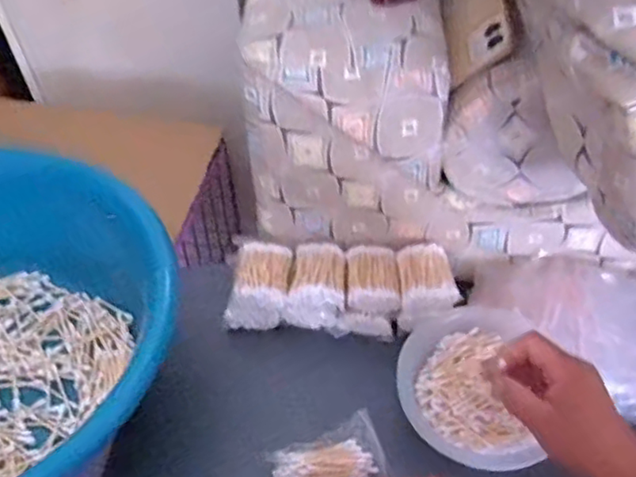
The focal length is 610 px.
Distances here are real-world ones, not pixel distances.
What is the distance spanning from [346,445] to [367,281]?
176mm

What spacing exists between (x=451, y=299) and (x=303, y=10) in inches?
12.54

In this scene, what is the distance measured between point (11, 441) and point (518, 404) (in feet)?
1.484

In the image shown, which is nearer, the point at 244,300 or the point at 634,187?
the point at 634,187

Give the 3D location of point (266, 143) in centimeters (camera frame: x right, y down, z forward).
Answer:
(-4.7, -9.0, 59.6)

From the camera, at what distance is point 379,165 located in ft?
2.010

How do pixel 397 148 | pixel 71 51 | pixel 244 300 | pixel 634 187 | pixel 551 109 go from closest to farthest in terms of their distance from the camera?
pixel 634 187, pixel 551 109, pixel 397 148, pixel 244 300, pixel 71 51

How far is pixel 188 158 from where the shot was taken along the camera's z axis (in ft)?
3.116

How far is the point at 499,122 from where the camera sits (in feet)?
1.821

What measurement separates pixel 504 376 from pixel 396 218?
0.791 ft

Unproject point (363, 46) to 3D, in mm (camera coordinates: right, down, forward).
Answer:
(41, -164, 536)

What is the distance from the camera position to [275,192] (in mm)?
646

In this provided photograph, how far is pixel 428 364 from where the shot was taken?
0.616 meters

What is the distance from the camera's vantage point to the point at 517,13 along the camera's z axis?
0.562 m

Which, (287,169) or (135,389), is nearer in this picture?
(135,389)

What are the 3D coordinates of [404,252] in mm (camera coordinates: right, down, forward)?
(99, 17, 682)

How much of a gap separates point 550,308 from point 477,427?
0.173 meters

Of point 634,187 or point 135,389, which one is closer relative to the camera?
point 634,187

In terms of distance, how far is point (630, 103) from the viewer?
1.250 feet

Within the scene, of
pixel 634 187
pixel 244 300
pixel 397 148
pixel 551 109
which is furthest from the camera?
pixel 244 300

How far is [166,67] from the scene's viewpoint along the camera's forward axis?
0.869 meters

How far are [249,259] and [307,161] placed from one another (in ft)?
0.431

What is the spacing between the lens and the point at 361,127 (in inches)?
21.70
